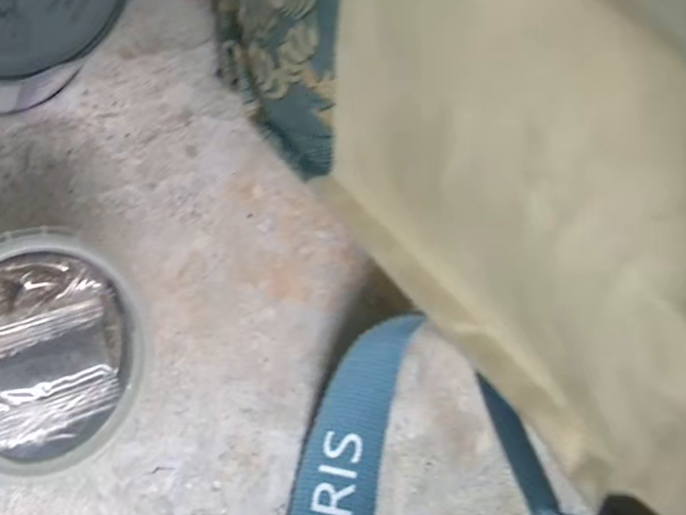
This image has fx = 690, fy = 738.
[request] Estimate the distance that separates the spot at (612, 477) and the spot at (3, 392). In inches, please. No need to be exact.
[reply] Around 6 in.
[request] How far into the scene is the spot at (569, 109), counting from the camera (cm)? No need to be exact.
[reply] 15 cm.
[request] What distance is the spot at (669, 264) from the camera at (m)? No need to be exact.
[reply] 0.15 m, roughly.
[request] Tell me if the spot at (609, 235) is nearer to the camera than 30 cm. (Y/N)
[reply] Y.
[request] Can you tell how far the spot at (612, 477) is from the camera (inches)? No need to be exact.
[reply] Approximately 7 in.
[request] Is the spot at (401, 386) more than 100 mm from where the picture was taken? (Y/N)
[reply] Y.
